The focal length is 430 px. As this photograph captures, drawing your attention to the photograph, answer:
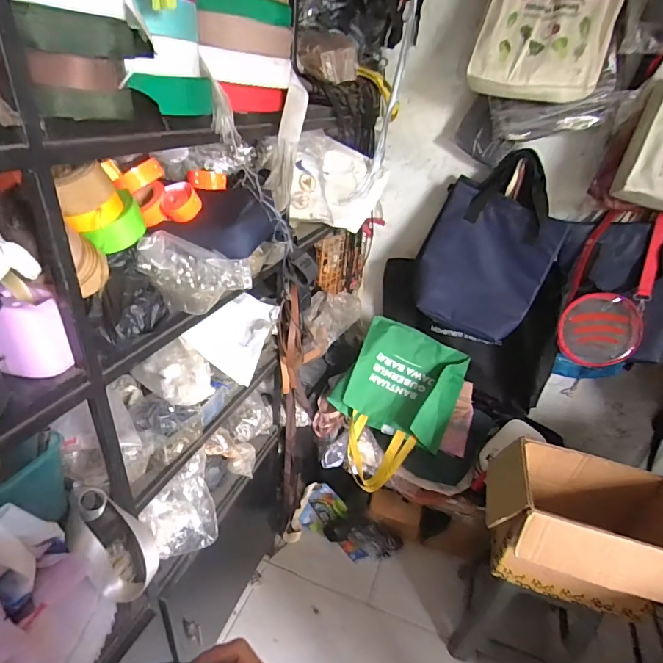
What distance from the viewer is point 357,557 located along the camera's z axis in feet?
5.172

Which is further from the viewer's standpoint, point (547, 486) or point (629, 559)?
point (547, 486)

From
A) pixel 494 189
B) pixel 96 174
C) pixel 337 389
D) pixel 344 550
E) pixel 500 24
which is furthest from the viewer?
pixel 344 550

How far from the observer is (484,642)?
1264 millimetres

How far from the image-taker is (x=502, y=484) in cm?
114.2

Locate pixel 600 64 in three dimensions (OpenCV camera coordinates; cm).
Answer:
(58.7, -57.0, 102.9)

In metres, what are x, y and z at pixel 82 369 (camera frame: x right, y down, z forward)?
(-0.314, 0.053, 0.541)

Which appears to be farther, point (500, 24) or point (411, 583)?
point (411, 583)

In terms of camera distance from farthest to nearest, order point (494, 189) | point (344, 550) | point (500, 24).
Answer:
point (344, 550)
point (494, 189)
point (500, 24)

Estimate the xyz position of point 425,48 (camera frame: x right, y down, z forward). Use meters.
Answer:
(0.245, -0.722, 1.238)

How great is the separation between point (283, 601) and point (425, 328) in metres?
1.094

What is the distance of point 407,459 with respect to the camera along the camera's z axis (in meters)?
1.432

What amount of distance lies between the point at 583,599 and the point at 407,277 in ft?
3.556

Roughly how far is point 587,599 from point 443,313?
2.805ft

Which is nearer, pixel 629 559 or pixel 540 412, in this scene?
pixel 629 559

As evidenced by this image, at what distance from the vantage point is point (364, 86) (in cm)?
120.6

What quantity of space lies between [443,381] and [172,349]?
923 mm

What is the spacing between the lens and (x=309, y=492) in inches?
66.94

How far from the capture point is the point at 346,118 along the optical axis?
117.3 cm

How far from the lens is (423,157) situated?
1.346 metres

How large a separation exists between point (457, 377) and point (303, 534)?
86.2 cm

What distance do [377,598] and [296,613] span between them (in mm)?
314

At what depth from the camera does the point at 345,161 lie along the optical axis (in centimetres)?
114.6
